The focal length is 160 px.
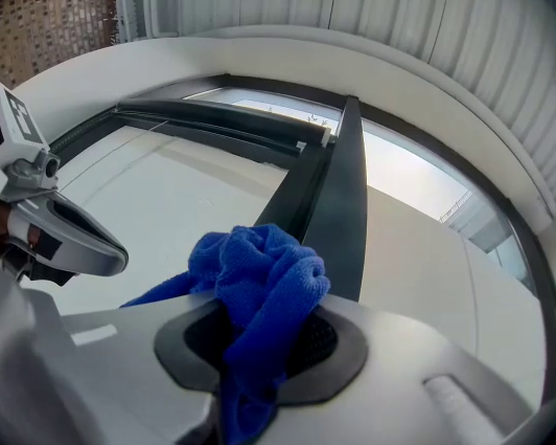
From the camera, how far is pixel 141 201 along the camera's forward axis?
24.7cm

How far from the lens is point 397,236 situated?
0.288 metres

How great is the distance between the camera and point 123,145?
1.170 ft

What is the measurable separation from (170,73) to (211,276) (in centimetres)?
112.1

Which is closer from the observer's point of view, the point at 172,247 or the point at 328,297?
the point at 328,297

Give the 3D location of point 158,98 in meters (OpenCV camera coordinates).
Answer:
(-0.374, -0.387, 0.332)

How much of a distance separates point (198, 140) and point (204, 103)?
0.104 meters

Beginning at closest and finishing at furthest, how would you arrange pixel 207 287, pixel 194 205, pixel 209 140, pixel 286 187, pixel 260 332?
pixel 260 332 → pixel 207 287 → pixel 286 187 → pixel 194 205 → pixel 209 140

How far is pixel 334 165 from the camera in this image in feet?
0.715

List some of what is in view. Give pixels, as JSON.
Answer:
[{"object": "ribbed ceiling", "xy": [433, 8]}]

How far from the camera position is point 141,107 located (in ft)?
1.123

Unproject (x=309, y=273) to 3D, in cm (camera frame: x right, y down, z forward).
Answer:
(1.7, 2.7, 8.2)

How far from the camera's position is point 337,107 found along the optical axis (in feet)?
2.714

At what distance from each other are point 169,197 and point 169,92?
83.7 centimetres

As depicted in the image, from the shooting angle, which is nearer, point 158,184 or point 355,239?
point 355,239

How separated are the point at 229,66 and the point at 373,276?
149.1cm

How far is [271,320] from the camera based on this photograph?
7.2cm

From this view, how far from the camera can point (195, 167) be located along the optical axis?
32.2 cm
